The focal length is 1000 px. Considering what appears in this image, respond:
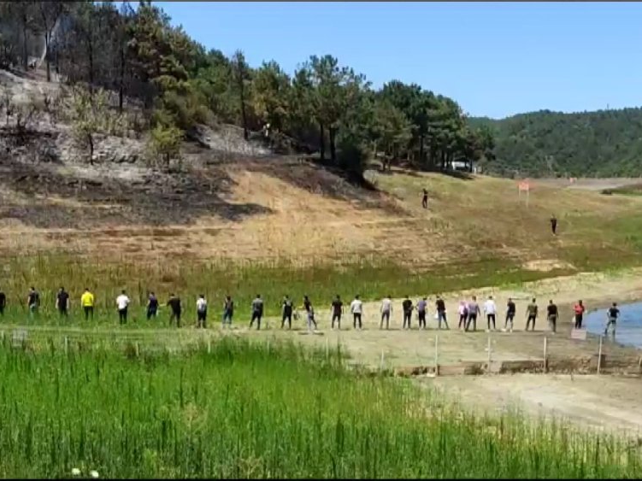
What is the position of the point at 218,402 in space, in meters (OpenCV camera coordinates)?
(-2.03, 3.22, 20.00)

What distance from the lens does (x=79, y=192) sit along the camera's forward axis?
61.4 metres

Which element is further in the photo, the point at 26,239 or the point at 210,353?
the point at 26,239

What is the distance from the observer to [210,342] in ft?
96.6

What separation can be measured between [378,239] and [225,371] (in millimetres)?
40139

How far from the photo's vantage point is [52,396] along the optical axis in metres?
19.7

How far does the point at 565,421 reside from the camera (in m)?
24.2

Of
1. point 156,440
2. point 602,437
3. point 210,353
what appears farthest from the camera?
point 210,353

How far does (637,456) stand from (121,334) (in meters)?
18.9

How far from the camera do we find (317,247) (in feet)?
198

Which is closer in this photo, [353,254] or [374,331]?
[374,331]

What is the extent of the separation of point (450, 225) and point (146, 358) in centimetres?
4783

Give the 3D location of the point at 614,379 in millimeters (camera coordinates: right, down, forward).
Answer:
(9042, 4299, 30713)

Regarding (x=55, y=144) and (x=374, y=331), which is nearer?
(x=374, y=331)

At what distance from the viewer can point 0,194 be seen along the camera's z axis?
192ft

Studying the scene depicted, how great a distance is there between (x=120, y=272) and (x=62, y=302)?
42.0ft

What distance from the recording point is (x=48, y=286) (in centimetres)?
4610

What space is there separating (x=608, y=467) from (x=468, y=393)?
12.9m

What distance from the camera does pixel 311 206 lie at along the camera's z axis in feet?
226

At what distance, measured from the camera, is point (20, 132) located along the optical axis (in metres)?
67.6

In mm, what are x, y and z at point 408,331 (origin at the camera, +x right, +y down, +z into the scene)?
(3449, 3619, 39656)

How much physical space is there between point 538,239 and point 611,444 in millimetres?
55315

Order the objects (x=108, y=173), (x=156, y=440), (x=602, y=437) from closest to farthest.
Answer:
(x=156, y=440) < (x=602, y=437) < (x=108, y=173)
